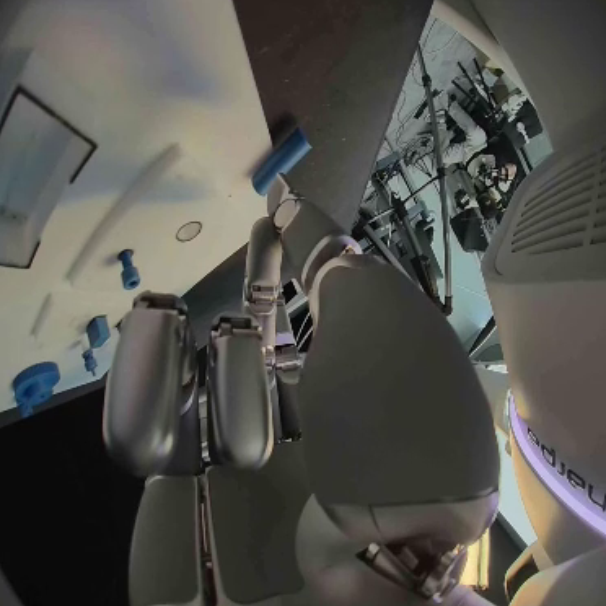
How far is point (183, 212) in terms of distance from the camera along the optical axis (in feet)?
0.474

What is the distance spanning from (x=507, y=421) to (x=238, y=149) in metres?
0.507

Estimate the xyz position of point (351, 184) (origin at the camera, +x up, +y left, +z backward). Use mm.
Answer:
(143, -71, -306)

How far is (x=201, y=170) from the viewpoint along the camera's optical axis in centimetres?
12.7

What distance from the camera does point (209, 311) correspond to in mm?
417

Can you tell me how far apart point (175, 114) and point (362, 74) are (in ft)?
0.432

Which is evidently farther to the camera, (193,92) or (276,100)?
(276,100)

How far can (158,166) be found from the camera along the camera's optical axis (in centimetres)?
10.1

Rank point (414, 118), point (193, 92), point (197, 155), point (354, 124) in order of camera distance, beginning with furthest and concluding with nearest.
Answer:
point (414, 118) > point (354, 124) > point (197, 155) > point (193, 92)

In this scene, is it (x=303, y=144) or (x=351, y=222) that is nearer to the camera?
(x=303, y=144)

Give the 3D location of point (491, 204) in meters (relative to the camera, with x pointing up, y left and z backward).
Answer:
(0.839, -1.924, -1.658)

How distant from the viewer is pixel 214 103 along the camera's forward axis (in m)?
0.095

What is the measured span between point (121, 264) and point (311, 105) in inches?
6.64

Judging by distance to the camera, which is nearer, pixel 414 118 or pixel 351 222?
pixel 351 222

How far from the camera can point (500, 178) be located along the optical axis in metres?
1.494

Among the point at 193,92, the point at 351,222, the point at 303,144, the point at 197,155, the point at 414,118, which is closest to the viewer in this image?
the point at 193,92

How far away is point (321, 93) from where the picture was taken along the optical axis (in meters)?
0.131

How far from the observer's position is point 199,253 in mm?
208

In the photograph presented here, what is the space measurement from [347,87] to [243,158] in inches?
3.58

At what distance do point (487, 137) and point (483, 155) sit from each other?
0.595 ft

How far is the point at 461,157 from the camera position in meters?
1.601

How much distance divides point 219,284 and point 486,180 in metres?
2.569

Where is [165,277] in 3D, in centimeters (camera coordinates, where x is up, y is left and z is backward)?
(2.1, 13.8, -19.5)
